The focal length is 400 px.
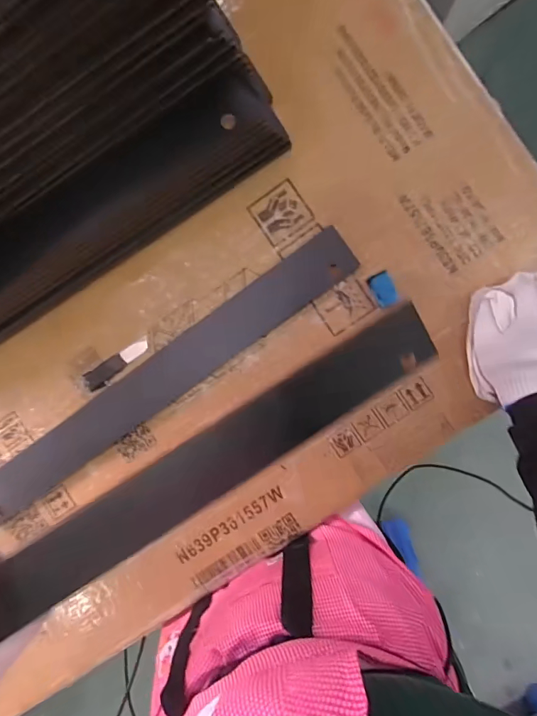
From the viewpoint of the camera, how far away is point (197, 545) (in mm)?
526

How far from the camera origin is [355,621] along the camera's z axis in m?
0.38

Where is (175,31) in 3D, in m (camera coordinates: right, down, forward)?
(-0.082, -0.286, 0.353)

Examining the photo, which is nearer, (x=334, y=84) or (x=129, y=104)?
(x=129, y=104)

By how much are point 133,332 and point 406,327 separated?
34.4cm

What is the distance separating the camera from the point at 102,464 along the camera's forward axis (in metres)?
0.54

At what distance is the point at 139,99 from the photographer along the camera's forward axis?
39.4 cm

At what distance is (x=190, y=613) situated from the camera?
1.700 ft

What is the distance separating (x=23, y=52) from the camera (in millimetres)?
308

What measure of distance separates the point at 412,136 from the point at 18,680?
0.86 m

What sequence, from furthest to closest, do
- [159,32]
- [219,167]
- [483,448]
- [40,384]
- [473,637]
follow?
[473,637], [483,448], [40,384], [219,167], [159,32]

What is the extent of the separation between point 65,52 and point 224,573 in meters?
0.57

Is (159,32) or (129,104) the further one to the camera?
(129,104)

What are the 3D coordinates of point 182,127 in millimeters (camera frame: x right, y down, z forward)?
(-92, -247, 432)

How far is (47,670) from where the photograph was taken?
54.3 centimetres

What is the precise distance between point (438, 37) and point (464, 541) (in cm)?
128.4

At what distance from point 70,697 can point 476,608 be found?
57.81 inches

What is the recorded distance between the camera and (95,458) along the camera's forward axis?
0.55m

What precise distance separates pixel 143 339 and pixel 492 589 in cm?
129.4

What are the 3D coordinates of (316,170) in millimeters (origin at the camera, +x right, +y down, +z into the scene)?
(59, -231, 497)

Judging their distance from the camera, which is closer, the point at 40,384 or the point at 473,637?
the point at 40,384

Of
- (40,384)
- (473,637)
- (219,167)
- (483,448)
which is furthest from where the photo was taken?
(473,637)

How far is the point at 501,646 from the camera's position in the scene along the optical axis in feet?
4.00
